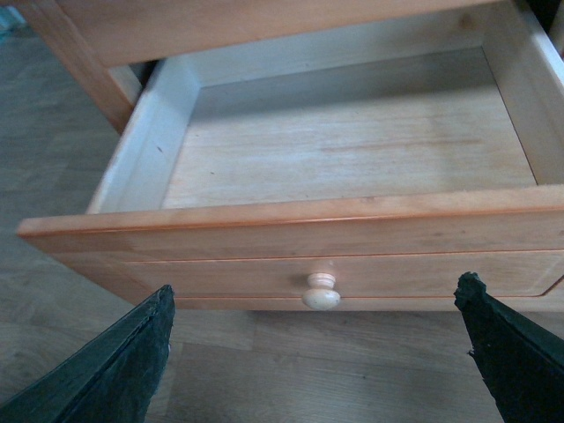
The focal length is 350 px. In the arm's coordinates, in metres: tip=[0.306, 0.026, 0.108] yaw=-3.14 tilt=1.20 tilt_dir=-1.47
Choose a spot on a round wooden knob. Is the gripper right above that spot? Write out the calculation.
Round wooden knob: pixel (320, 299)
Going straight down, the gripper lands at: (355, 403)
Offset right in the image ≈ -0.012 m
Offset up in the image ≈ 0.049 m
Image right, in the arm's axes = (cos(yaw), sin(yaw)) = (cos(-3.14), sin(-3.14)) = (-1.000, -0.002)
Image up, in the arm's axes = (-sin(yaw), cos(yaw)) = (0.002, -1.000)
Move = offset right × image right + offset up × image up = -0.012 × (-1.000, -0.002) + 0.049 × (0.002, -1.000) = (0.012, -0.049) m
Target = tip + move = (0.306, 0.026) + (0.012, -0.049) = (0.318, -0.023) m
Length of the move = √(0.012² + (-0.049)²) = 0.050 m
Lined up (within 0.02 m)? 0.050 ≥ 0.02, so no
